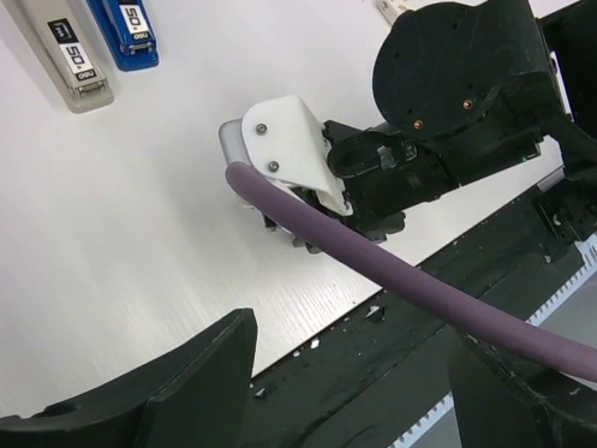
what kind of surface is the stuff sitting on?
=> A white tabletop
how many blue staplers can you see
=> Just one
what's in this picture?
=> A black robot arm with a white end piece reaches over a white tabletop with a grey and a blue stapler at the top left, and a thick purple curved band crosses the view.
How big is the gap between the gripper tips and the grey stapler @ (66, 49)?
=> around 29.7 centimetres
